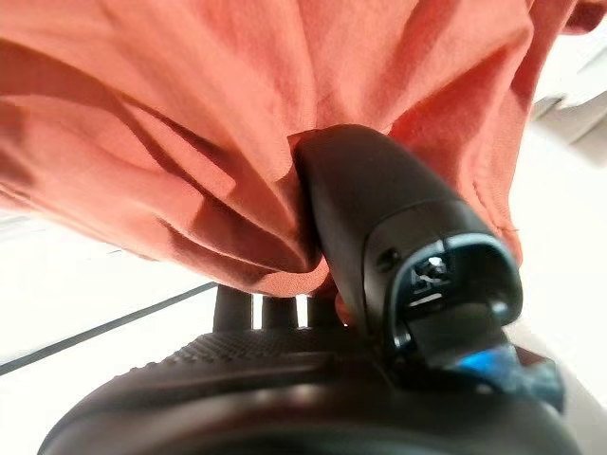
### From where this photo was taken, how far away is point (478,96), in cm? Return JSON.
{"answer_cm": 10.9}

